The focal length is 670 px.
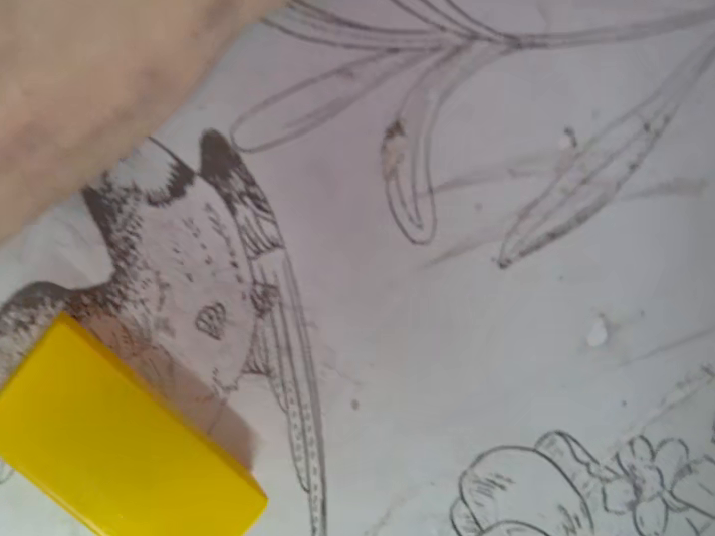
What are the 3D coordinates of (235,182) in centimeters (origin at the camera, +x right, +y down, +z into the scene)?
(-2.8, -1.8, 15.3)

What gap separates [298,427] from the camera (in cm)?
16.5

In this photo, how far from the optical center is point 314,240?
161mm

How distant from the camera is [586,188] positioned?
7.33 inches

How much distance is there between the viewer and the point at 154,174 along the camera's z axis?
146 millimetres

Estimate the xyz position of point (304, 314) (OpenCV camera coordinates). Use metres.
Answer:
(-0.013, 0.010, 0.163)

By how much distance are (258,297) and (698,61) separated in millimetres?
112

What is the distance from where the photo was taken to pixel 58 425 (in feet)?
0.42

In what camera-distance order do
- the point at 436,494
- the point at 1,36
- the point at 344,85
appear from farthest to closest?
the point at 436,494, the point at 344,85, the point at 1,36

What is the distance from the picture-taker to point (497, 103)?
175mm

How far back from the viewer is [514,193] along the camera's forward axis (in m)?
0.18

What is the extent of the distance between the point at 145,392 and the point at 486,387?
3.37 inches

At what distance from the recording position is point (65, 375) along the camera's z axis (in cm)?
12.8

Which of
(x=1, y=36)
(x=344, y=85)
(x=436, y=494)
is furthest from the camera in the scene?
(x=436, y=494)

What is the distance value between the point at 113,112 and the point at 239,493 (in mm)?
80

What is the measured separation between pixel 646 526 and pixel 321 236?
0.11m

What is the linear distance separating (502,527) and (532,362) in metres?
0.04

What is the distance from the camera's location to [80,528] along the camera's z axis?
0.15 metres

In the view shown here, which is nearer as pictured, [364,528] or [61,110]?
[61,110]

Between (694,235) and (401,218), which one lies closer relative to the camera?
(401,218)

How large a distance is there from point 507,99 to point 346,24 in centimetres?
4.1

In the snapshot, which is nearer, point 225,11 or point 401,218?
point 225,11

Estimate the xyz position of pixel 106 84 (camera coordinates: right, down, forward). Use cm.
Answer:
(-4.9, -3.5, 12.8)
